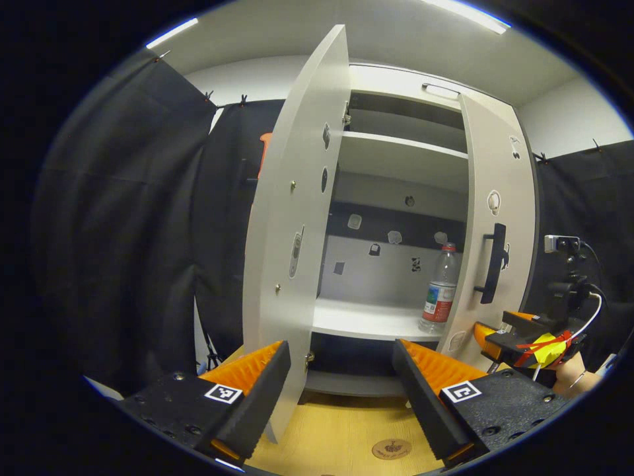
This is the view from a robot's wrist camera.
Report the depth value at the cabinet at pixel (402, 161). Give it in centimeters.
50.3

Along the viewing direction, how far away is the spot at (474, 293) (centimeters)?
26.4

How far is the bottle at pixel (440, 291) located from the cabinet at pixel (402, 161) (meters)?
0.389

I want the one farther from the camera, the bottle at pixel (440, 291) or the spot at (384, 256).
spot at (384, 256)

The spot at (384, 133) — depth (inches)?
24.2

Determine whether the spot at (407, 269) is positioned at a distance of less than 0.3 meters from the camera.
no

